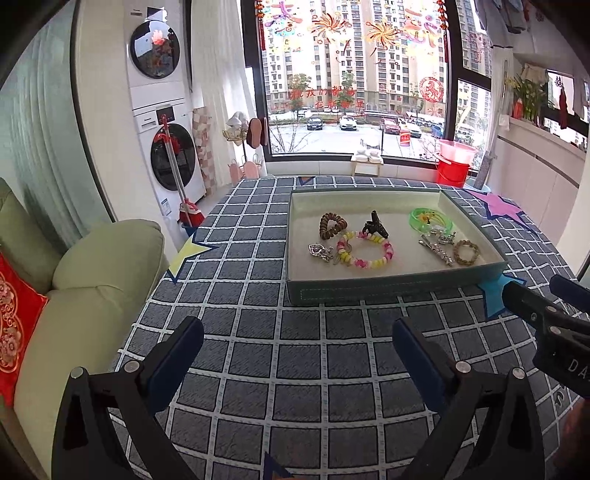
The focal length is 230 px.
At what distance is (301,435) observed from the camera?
129mm

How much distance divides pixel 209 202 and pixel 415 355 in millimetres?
1894

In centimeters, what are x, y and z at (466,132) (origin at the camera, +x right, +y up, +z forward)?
(161.7, 114.7, 150.4)

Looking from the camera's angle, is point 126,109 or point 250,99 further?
point 250,99

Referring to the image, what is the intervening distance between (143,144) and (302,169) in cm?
141.5

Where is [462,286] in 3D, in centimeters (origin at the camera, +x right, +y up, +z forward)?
(20.1, -4.2, 22.3)

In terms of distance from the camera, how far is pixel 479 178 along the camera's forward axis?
152.0 centimetres

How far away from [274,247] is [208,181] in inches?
70.18

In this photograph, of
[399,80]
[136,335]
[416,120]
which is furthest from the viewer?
[416,120]

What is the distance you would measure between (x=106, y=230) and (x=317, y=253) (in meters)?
0.645

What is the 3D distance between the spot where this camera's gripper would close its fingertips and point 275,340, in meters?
0.086

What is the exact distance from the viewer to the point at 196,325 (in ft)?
0.309

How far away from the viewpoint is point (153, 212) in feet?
3.036

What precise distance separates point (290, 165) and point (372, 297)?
2008 millimetres

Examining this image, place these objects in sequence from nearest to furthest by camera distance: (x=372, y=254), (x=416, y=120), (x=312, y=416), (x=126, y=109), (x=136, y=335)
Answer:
1. (x=312, y=416)
2. (x=136, y=335)
3. (x=372, y=254)
4. (x=126, y=109)
5. (x=416, y=120)

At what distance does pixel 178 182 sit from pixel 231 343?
119.8 cm

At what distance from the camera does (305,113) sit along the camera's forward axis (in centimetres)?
177.3

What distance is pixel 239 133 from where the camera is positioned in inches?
62.83

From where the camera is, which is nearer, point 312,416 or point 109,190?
point 312,416

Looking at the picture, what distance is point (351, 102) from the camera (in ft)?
5.380

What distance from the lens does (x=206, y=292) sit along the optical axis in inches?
9.86

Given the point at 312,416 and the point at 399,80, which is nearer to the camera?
the point at 312,416

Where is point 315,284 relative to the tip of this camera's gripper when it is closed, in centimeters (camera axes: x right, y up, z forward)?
(1.7, 0.5, 8.1)

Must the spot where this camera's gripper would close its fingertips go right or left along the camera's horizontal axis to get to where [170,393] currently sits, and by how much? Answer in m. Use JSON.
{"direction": "left", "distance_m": 0.048}

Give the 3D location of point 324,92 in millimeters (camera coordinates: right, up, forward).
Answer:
(237, 1391, 1622)

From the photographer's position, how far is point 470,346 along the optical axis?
16.4cm

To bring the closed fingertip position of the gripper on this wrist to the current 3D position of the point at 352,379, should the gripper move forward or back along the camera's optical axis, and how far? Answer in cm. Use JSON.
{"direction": "forward", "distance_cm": 3.4}
